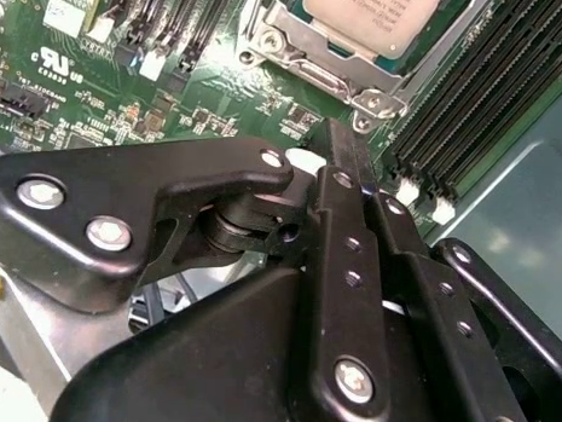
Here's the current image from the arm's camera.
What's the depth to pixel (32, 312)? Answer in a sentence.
Its depth is about 6.8 cm.
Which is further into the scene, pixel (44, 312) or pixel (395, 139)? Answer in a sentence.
My answer is pixel (395, 139).
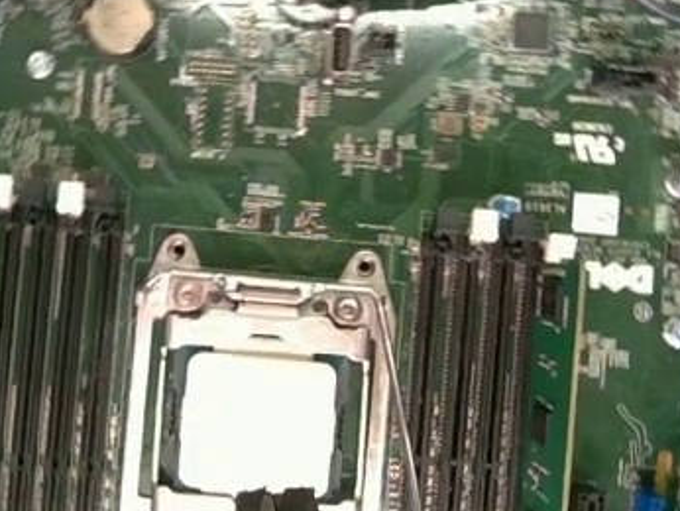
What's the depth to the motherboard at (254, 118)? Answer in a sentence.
Its depth is about 23.0 cm.
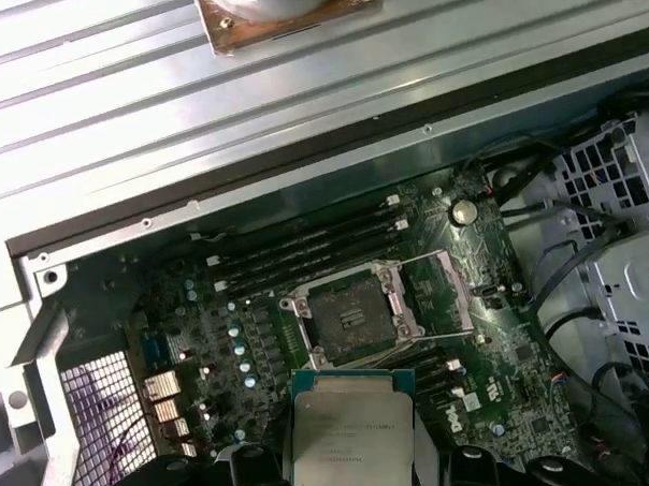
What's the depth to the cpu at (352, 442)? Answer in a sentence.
Its depth is about 15.0 cm.
